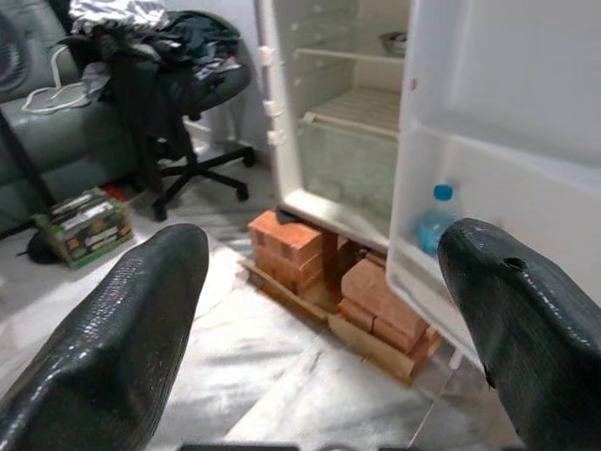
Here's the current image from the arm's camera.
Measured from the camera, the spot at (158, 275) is 7.1 cm away.
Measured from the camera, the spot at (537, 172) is 42.6 cm away.
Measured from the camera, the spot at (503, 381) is 7.1 cm away.
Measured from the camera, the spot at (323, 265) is 108.2 cm away.
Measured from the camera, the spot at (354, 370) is 90.1 cm away.
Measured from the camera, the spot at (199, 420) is 83.8 cm away.
